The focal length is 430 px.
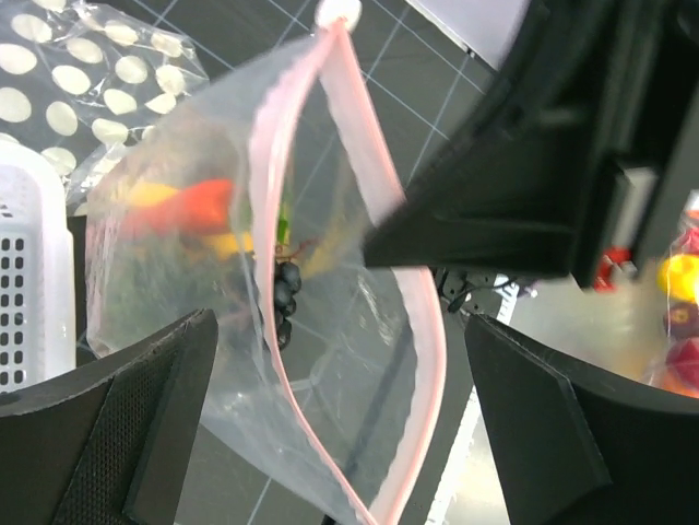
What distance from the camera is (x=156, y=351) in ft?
0.335

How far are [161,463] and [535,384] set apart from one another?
0.090m

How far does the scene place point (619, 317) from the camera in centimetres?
66.0

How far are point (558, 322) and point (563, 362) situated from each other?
57.6 cm

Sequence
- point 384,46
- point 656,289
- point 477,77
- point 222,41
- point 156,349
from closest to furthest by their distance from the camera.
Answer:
point 156,349
point 222,41
point 384,46
point 477,77
point 656,289

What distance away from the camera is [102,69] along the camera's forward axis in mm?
402

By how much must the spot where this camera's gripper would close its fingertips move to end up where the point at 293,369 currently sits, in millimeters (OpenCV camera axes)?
(-56, 90, 297)

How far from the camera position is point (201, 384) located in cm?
13.2

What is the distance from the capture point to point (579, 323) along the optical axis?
0.625 metres

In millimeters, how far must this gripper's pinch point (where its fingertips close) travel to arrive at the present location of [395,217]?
44

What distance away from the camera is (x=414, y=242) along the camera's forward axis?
16.9 centimetres

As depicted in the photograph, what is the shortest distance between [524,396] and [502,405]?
0.049 feet

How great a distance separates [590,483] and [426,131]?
0.536 meters

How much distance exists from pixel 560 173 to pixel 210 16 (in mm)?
458

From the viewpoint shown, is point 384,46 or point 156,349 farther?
point 384,46

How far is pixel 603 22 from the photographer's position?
0.358 feet

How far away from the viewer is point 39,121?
0.378 m

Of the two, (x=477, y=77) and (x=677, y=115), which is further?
(x=477, y=77)

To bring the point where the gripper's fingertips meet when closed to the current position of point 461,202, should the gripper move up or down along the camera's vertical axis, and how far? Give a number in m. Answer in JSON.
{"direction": "up", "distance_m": 0.041}

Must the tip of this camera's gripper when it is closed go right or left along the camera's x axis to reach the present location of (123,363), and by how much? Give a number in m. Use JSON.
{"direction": "left", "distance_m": 0.046}

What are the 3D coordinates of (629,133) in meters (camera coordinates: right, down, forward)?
(0.080, -0.037, 0.121)

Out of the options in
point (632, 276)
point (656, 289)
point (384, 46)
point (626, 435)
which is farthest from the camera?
point (656, 289)

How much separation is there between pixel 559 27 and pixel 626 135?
1.40 inches

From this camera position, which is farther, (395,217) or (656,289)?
(656,289)

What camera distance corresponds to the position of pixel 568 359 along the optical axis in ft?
0.317

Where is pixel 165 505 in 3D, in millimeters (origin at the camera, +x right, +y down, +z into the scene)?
(-47, 61, 107)

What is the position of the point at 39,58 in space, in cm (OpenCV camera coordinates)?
(-27.8, -18.4, 38.0)
